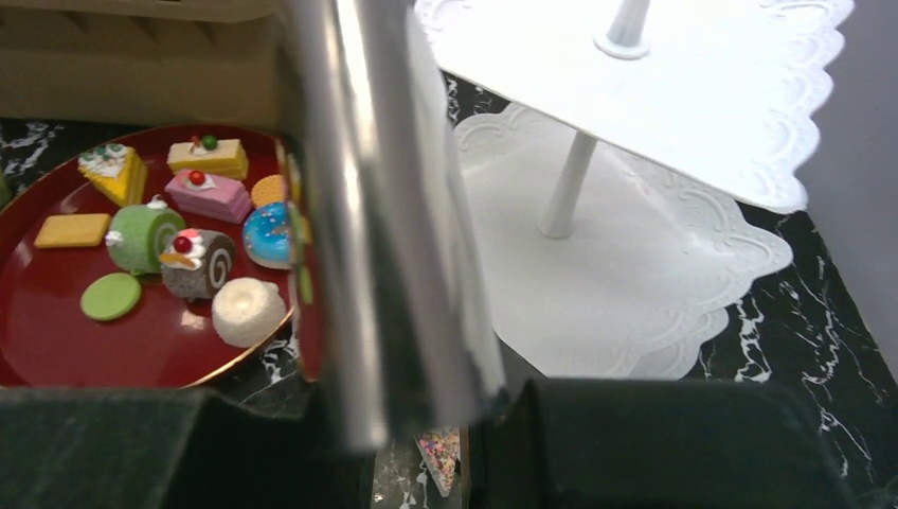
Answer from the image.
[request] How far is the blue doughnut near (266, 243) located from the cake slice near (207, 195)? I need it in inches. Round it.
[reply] ~3 in
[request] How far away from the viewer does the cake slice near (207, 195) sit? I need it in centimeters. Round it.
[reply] Roughly 41 cm.
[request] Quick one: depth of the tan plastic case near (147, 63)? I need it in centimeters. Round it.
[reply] 43 cm, roughly.
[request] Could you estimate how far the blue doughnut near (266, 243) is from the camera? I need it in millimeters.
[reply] That's 391 mm.
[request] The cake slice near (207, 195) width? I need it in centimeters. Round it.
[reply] Just about 4 cm.
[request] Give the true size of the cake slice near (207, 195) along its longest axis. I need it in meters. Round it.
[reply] About 0.08 m.
